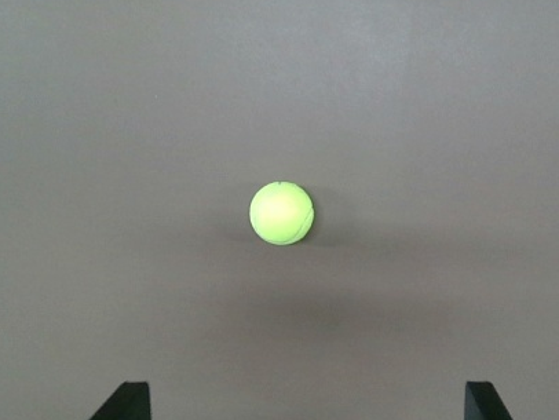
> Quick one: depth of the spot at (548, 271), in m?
0.554m
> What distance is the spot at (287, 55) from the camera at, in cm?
55.9cm
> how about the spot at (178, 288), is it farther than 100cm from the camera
nope
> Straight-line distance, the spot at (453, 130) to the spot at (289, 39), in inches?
7.8in
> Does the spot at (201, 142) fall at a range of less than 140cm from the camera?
yep
